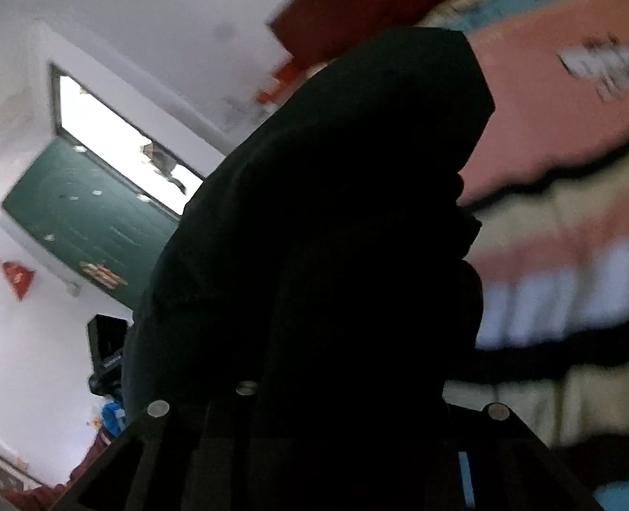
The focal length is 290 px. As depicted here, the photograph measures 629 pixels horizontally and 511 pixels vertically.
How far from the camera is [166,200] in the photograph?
206.0cm

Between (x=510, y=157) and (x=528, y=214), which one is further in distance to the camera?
(x=510, y=157)

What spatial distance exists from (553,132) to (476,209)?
13.9 centimetres

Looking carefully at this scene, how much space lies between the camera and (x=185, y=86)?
1197mm

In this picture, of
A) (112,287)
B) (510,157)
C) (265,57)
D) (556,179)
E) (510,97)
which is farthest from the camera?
(112,287)

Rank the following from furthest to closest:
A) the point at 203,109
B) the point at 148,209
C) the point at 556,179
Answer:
1. the point at 148,209
2. the point at 203,109
3. the point at 556,179

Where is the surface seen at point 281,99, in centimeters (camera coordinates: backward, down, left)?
(-132.6, -78.7, 17.6)

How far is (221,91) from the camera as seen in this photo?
132.0 centimetres

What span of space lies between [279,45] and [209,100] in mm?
536

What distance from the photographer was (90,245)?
157.9 centimetres

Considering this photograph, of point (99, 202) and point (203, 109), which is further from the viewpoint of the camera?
point (99, 202)

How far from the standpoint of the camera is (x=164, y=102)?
113.2 cm

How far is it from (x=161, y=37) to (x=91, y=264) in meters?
1.480

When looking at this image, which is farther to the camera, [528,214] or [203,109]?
[203,109]

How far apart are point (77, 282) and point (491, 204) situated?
7.598 feet

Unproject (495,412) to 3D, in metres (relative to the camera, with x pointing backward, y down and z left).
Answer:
(-0.066, 0.047, -0.054)

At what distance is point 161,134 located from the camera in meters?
1.270

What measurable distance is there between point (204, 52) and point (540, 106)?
5.509 ft

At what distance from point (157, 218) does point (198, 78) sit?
112.9cm

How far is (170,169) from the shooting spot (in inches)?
109.21

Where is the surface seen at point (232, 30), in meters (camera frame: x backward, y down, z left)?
(-1.322, -1.341, 0.509)

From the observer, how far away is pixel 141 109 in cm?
114.5

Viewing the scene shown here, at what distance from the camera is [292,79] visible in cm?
133.5
